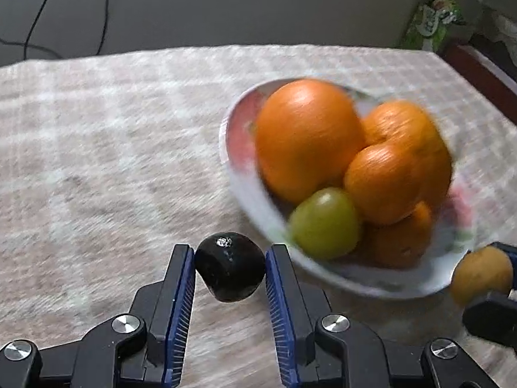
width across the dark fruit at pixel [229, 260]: 2 cm
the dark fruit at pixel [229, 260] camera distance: 11 cm
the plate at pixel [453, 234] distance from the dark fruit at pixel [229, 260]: 16 cm
